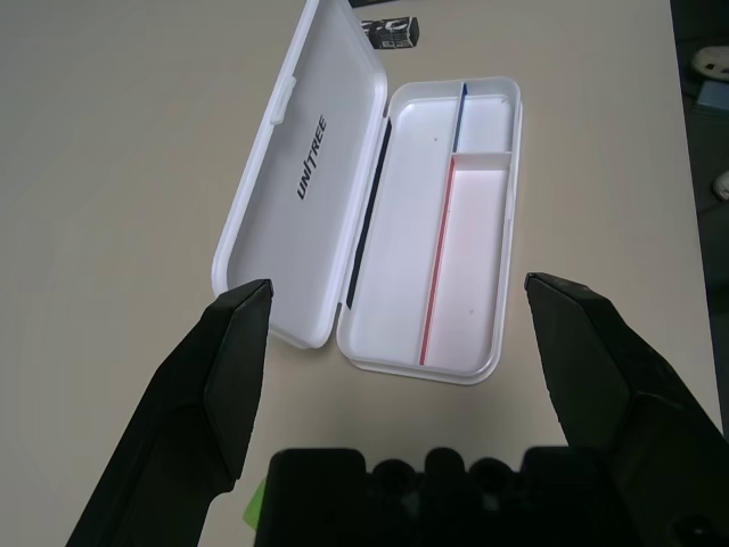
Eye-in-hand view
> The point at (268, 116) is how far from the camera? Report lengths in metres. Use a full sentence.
The depth of the point at (268, 116) is 0.205 m.
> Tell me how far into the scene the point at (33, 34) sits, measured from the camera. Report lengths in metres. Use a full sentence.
The z-distance from the camera to the point at (33, 34) is 0.510 m.
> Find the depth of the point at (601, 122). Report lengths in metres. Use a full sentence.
Seen from the camera, the point at (601, 122) lies at a depth of 0.275 m.
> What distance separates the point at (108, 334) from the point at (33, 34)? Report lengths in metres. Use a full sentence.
Between the point at (108, 334) and the point at (33, 34), the distance is 0.428 m.
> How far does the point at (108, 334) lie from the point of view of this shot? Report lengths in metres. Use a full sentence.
The range from the camera to the point at (108, 334) is 0.303 m.
